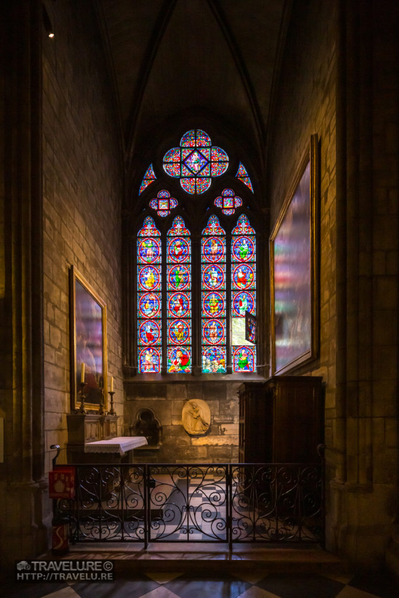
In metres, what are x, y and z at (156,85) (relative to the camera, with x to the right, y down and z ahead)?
(-1.05, -5.18, 11.45)

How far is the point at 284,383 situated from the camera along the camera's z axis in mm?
5758

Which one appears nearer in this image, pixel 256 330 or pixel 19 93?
pixel 19 93

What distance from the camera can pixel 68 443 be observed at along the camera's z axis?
6172 mm

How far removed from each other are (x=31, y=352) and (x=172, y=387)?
22.2ft

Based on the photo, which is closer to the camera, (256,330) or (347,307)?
(347,307)

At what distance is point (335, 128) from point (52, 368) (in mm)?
4284

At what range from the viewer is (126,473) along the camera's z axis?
773cm

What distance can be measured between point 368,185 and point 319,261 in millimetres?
1222

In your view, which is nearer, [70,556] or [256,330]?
[70,556]

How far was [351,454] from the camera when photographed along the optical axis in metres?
4.54

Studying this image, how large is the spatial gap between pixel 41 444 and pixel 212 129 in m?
10.00

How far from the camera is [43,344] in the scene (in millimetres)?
5109

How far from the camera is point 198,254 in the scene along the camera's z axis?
1212cm

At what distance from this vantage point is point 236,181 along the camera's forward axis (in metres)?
12.4

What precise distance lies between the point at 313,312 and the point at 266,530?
8.20 feet

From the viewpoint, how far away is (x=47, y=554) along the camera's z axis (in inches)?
183

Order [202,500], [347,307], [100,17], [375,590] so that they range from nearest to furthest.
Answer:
[375,590] < [347,307] < [202,500] < [100,17]

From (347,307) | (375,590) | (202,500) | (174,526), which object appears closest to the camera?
(375,590)

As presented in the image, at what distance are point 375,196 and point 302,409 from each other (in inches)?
101

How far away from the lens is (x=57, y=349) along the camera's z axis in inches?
232

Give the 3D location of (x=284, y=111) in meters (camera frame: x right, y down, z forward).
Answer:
(1.70, -3.75, 9.45)

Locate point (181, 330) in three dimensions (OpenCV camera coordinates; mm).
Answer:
(-458, 790, 11930)
